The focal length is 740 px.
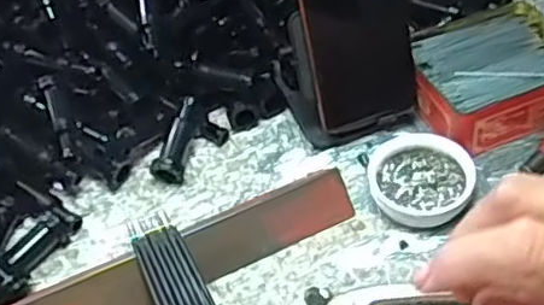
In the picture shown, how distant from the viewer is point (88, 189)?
0.571 m

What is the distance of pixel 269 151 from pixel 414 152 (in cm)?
11.2

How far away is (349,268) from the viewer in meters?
0.494

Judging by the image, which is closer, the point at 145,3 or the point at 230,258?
the point at 230,258

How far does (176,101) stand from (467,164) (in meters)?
0.231

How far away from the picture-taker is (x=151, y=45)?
0.575 m

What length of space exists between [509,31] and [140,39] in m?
0.295

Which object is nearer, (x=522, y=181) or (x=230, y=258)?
(x=522, y=181)

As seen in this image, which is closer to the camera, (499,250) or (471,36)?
(499,250)

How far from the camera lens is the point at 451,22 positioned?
1.969ft

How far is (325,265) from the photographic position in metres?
0.497

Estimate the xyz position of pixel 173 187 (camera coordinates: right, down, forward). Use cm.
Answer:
(-7.2, 2.6, 56.1)

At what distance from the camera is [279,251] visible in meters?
0.509

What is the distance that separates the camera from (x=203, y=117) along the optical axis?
1.927 feet

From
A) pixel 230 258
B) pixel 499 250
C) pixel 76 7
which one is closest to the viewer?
pixel 499 250

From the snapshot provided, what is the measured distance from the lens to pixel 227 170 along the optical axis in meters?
0.568

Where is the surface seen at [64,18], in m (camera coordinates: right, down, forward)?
(-0.163, -0.106, 0.610)

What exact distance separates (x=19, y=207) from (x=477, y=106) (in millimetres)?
337

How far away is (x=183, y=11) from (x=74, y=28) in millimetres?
87

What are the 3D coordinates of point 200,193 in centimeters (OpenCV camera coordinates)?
(-5.1, 3.0, 55.4)

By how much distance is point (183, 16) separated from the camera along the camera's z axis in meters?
0.607

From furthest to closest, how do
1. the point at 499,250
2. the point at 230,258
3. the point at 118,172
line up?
the point at 118,172
the point at 230,258
the point at 499,250

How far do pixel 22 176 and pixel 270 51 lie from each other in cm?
21.5
